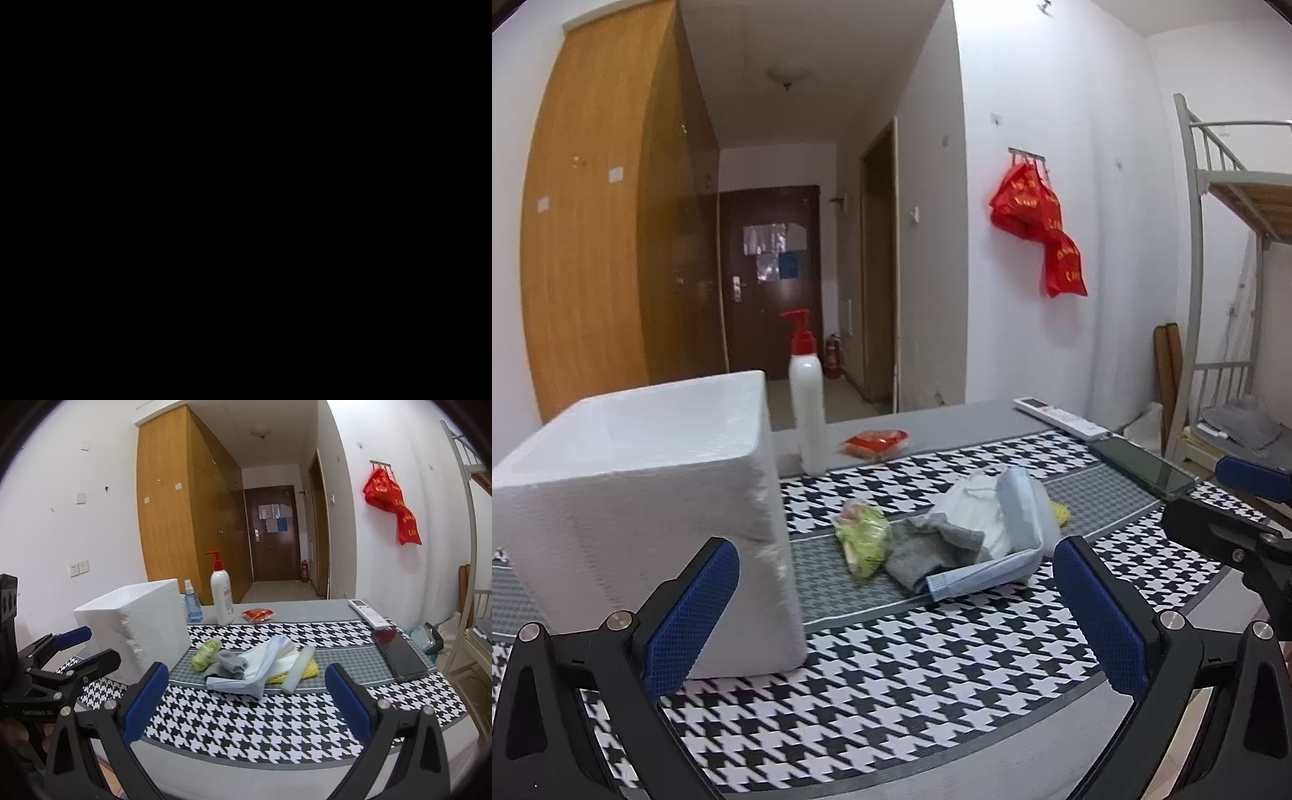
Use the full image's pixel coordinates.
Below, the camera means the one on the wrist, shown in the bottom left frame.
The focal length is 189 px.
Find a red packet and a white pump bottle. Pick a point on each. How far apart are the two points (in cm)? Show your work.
Red packet: at (257, 614), depth ≈ 49.9 cm
White pump bottle: at (222, 600), depth ≈ 48.5 cm
Offset in the image plane ≈ 9.9 cm
Depth offset = 49.9 - 48.5 = 1.4 cm
Distance = √(offset in the image plane² + depth offset²) = √(9.9² + 1.4²) = 10.0 cm
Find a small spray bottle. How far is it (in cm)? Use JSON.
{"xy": [192, 605], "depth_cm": 54.4}
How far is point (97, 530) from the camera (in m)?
1.007
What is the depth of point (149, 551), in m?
1.569
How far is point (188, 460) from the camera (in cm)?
120.8
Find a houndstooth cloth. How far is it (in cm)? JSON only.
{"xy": [277, 720], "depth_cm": 21.8}
